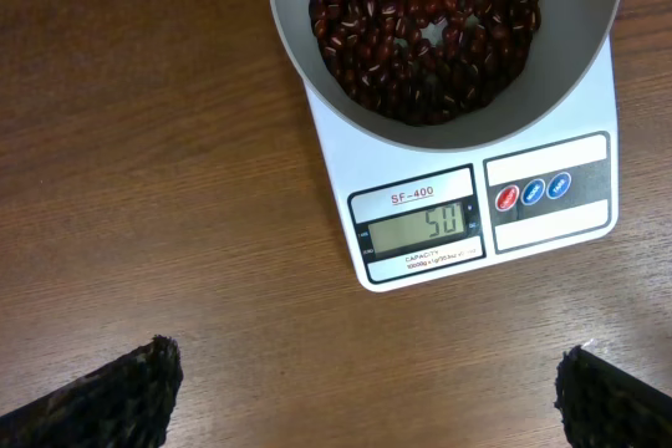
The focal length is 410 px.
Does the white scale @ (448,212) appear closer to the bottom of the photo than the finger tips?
No.
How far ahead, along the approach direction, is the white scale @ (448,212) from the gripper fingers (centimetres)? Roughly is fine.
13 cm.
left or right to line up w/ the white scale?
Right.
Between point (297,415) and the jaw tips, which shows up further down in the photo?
Point (297,415).
